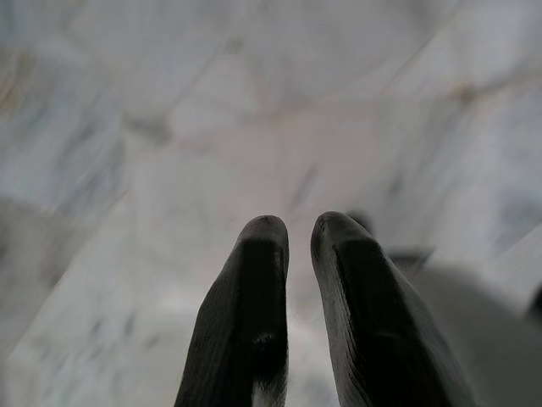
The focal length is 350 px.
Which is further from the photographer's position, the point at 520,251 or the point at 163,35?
the point at 163,35

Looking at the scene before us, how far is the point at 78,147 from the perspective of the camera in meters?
0.81

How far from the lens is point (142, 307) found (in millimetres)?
726

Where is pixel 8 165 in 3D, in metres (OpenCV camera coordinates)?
(-0.654, -0.088, 0.834)

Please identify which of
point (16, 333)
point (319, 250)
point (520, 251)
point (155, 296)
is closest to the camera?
point (319, 250)

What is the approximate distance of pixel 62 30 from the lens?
848 mm

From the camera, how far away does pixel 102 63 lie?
2.722ft

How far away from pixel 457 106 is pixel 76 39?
35.23 inches

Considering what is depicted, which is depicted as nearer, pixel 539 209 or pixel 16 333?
pixel 539 209

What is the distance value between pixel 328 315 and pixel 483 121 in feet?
2.35

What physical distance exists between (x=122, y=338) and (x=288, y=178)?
50.1 cm

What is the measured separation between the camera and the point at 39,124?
83.5 centimetres

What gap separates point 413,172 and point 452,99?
16.1 centimetres

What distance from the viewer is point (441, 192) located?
64.8cm

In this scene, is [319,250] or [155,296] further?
[155,296]

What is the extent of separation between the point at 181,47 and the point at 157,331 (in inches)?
25.20

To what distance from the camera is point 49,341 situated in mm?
789

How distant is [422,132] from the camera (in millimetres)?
659

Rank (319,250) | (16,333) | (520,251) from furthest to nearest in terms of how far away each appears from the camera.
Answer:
1. (16,333)
2. (520,251)
3. (319,250)

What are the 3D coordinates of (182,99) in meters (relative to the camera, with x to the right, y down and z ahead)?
(-0.204, -0.230, 0.767)

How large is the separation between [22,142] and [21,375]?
0.56 meters

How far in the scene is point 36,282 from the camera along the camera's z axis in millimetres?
809

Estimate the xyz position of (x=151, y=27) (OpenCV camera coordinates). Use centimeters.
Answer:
(-29.5, -42.1, 81.9)
